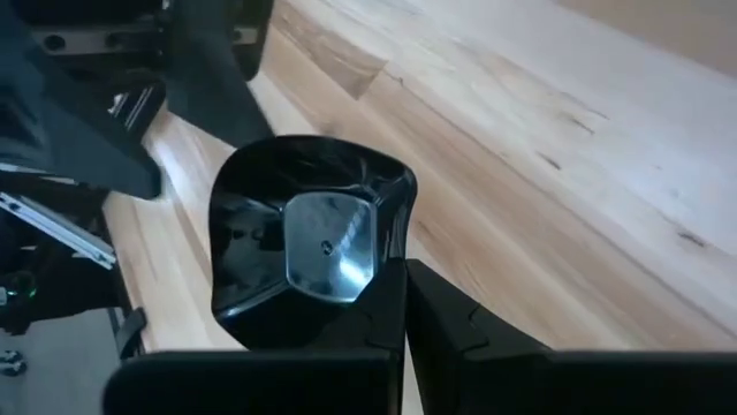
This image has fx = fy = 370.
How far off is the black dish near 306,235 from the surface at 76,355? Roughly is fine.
Around 262 cm.
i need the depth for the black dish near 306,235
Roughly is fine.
Around 13 cm.
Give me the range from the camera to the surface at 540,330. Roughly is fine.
Around 21 cm.
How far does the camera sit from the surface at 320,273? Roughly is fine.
Around 13 cm.
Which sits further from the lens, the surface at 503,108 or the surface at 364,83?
The surface at 364,83.
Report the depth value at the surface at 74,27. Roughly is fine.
Around 14 cm.
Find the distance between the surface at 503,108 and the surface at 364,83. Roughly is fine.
Around 12 cm.
